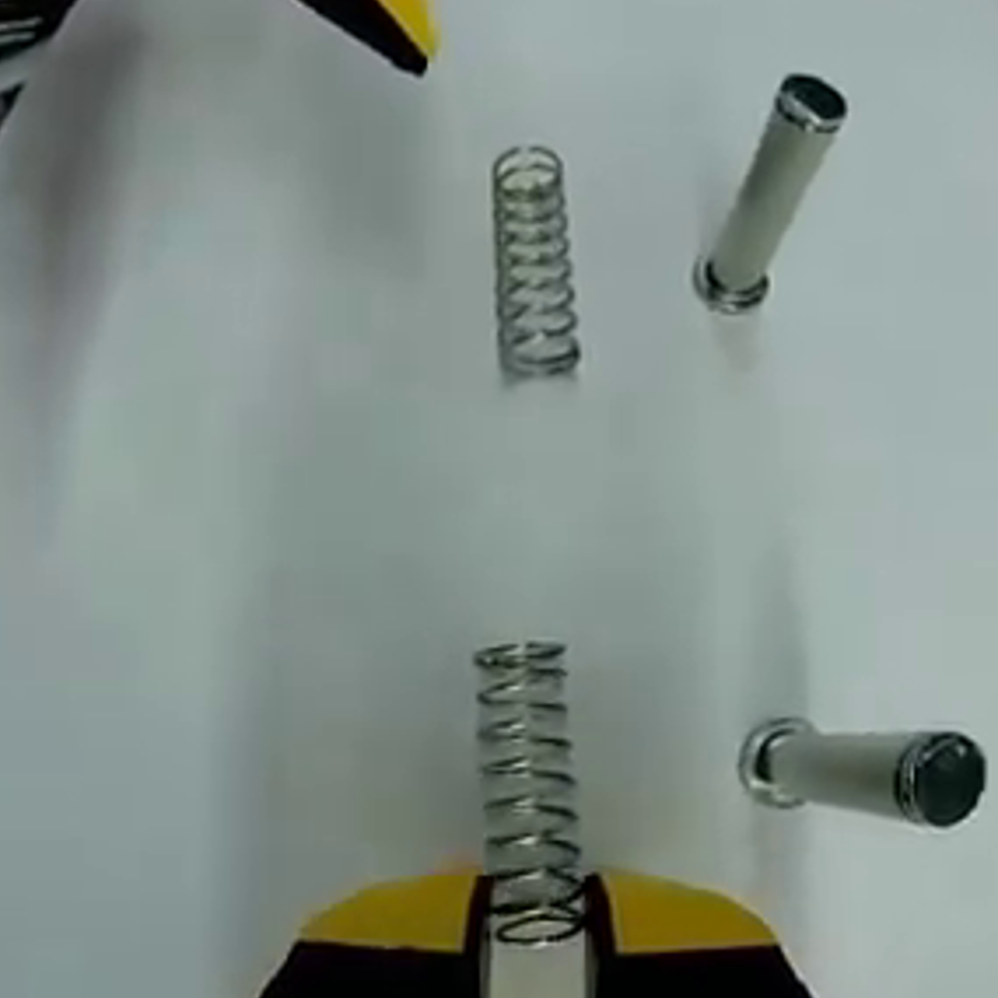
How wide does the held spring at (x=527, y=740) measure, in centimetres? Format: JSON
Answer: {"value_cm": 1.6}
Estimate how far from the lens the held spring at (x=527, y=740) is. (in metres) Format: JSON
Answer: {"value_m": 0.127}
